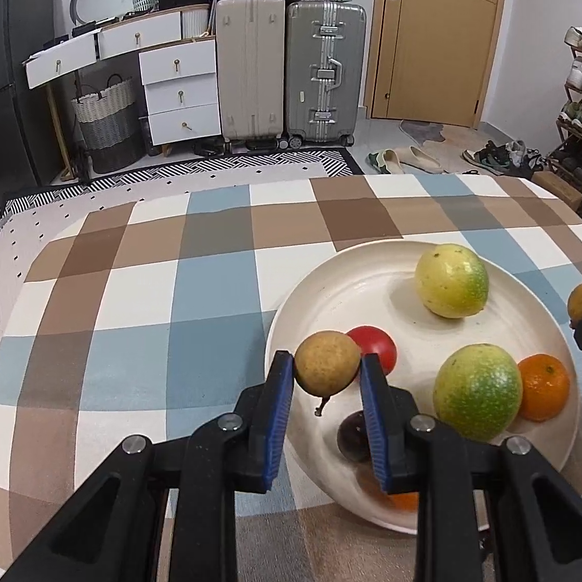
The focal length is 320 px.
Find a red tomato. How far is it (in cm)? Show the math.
Pixel: (379, 344)
Edge pixels: (359, 326), (395, 366)
Size in pixels = √((395 - 359)² + (366 - 326)²) = 54 px
Real size ≈ 3.0 cm
Distance from the camera = focal length × real size / size in pixels = 320 × 3.0 / 54 = 17.8 cm
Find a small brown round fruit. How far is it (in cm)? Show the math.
Pixel: (327, 369)
Edge pixels: (302, 388), (350, 337)
Size in pixels = √((350 - 302)² + (388 - 337)²) = 70 px
Real size ≈ 2.7 cm
Distance from the camera = focal length × real size / size in pixels = 320 × 2.7 / 70 = 12.3 cm
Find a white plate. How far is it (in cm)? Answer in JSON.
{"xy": [361, 292], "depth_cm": 22.7}
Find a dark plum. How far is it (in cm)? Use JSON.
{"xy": [351, 437], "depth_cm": 13.8}
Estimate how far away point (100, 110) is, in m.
1.148
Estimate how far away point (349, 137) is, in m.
1.640
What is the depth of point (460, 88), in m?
2.179
